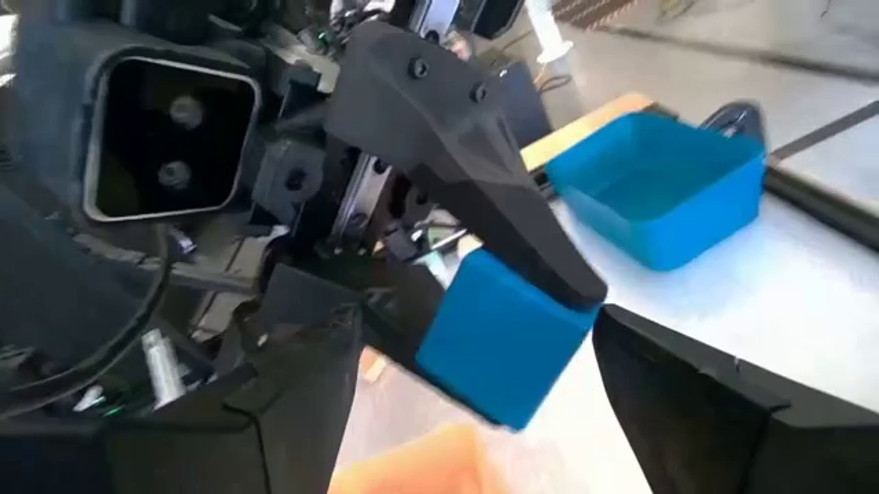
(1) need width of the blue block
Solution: 3.1 centimeters
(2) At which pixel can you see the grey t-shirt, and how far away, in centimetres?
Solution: not in the image
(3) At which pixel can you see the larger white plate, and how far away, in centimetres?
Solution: can't see any larger white plate
